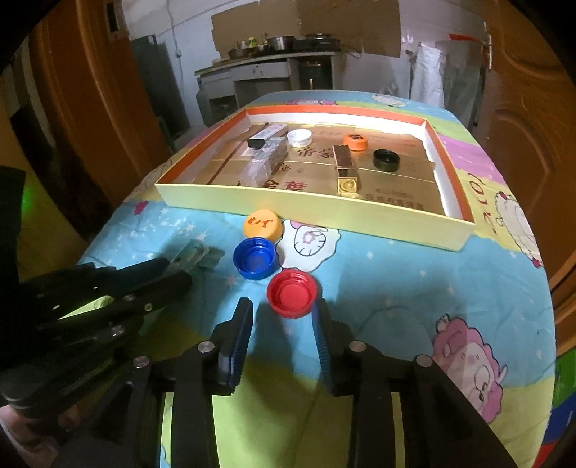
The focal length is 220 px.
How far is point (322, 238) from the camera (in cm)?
16.1
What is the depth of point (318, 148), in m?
0.248
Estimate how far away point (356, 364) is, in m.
0.071
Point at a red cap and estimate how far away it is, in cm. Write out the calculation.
Position in the image: (291, 293)
Endpoints: (282, 316), (300, 271)
Size in the image = √((300 − 282)² + (316 − 271)²) = 48 px
Physical size ≈ 3.1 cm
Distance from the camera = focal length × physical size ÷ size in the image = 220 × 3.1 ÷ 48 = 14.2 cm
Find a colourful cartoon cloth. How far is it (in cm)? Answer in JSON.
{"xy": [454, 302], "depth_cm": 11.6}
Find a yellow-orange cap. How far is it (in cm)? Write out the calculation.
Position in the image: (262, 223)
Endpoints: (244, 220), (282, 228)
Size in the image = √((282 − 244)² + (228 − 220)²) = 39 px
Physical size ≈ 3.1 cm
Distance from the camera = focal length × physical size ÷ size in the image = 220 × 3.1 ÷ 39 = 17.5 cm
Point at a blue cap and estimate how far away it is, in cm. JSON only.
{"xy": [255, 254], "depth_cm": 16.3}
